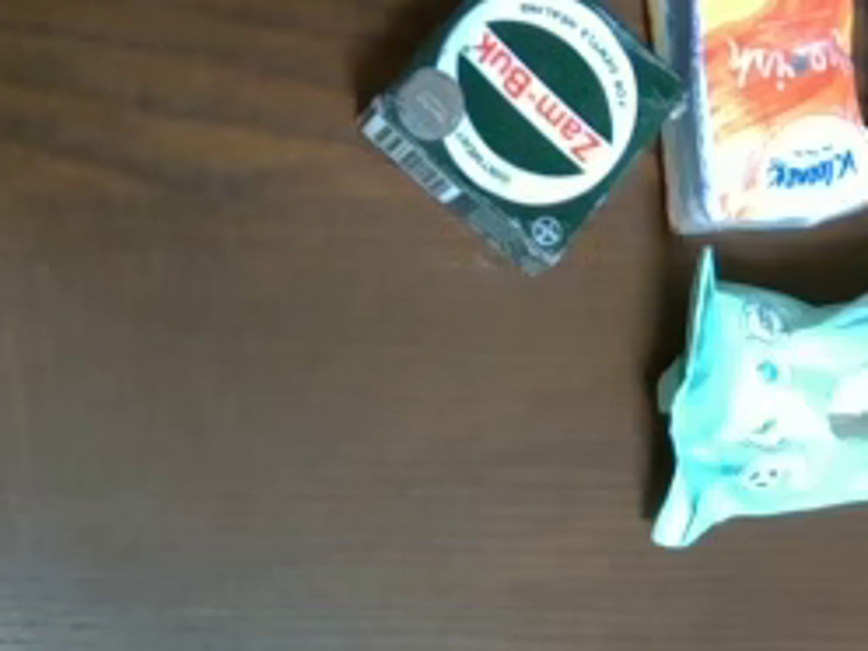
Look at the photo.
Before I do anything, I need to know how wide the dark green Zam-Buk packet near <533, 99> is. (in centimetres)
6.1

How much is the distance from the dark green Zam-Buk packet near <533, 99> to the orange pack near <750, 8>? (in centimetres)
6.3

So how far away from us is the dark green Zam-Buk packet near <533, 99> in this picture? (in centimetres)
29.7

